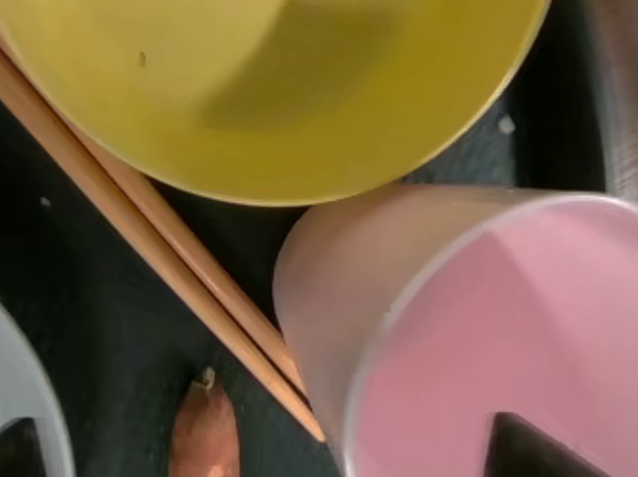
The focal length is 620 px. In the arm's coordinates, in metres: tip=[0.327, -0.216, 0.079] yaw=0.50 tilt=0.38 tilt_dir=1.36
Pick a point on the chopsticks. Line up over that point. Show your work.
Chopsticks: pixel (69, 171)
Spot straight below the gripper: (190, 296)
Offset right in the picture ≈ -0.032 m
Offset up in the picture ≈ 0.036 m
Picture right, in the arm's axes = (cos(yaw), sin(yaw)) = (cos(0.50), sin(0.50)) = (0.878, 0.479)
Picture up, in the arm's axes = (-sin(yaw), cos(yaw)) = (-0.479, 0.878)
Move = offset right × picture right + offset up × picture up = -0.032 × (0.878, 0.479) + 0.036 × (-0.479, 0.878) = (-0.045, 0.016) m
Target = tip + move = (0.327, -0.216) + (-0.045, 0.016) = (0.282, -0.200) m
Length of the move = √((-0.045)² + 0.016²) = 0.048 m
Already lined up (within 0.02 m)? 0.048 ≥ 0.02, so no
